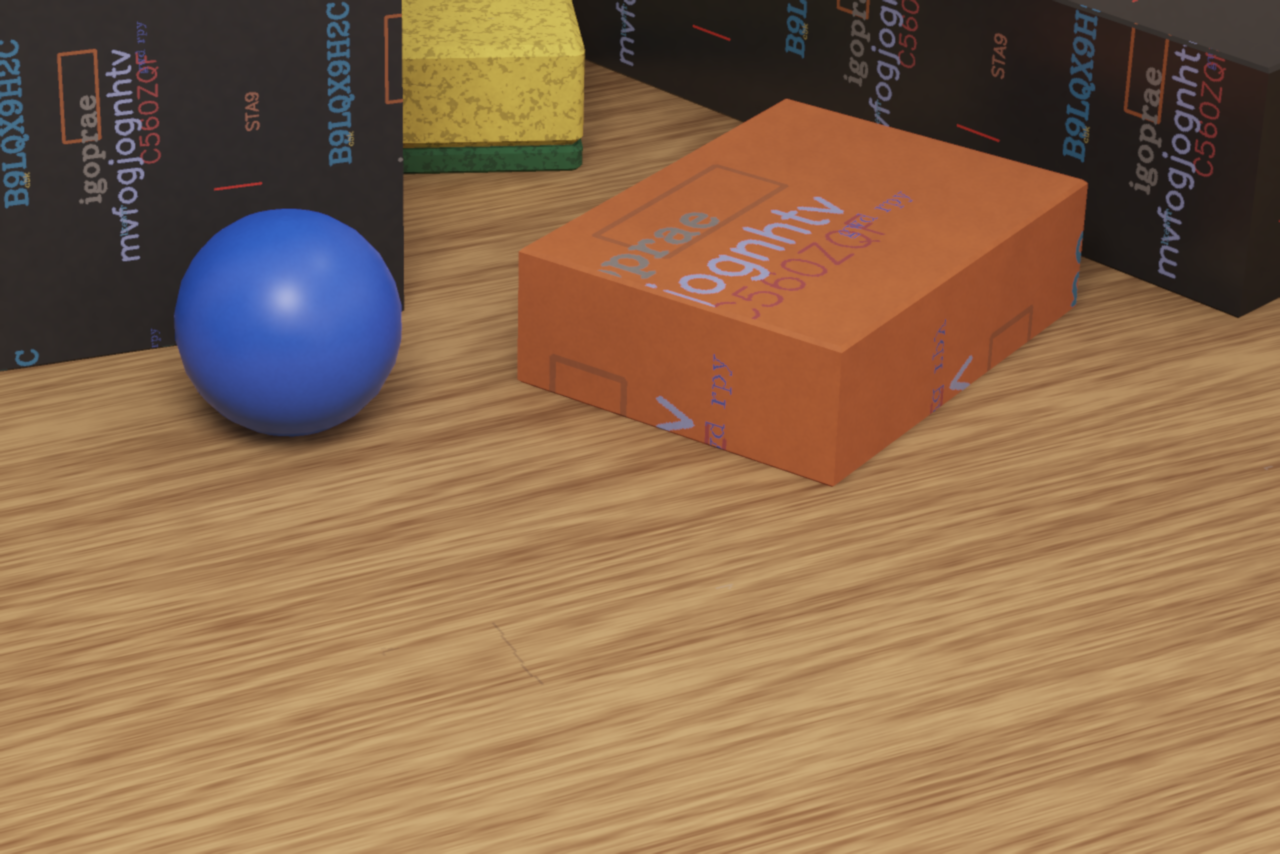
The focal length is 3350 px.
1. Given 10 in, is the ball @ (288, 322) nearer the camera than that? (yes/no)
no
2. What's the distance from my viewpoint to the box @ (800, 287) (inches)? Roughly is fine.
25
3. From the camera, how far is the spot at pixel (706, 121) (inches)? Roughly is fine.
31
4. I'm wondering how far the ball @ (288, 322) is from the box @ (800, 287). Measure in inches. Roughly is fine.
4
